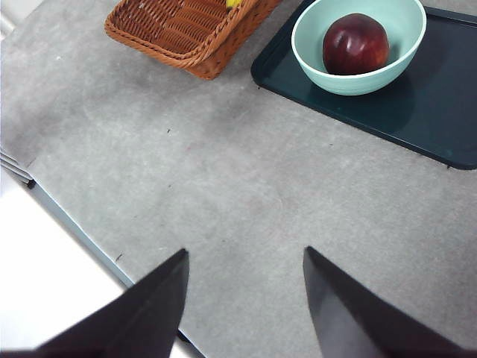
Which lies at a greater distance from the gripper's fingertips, the brown wicker basket located at (192, 35) or the dark tray located at (425, 112)?
the brown wicker basket
To reach the brown wicker basket located at (192, 35), which way would the bowl located at (403, 20) need to slide across the image, right or left?
left
In the frame, which way do you look from the bowl located at (403, 20) to find the dark tray located at (425, 112): down or up?
down
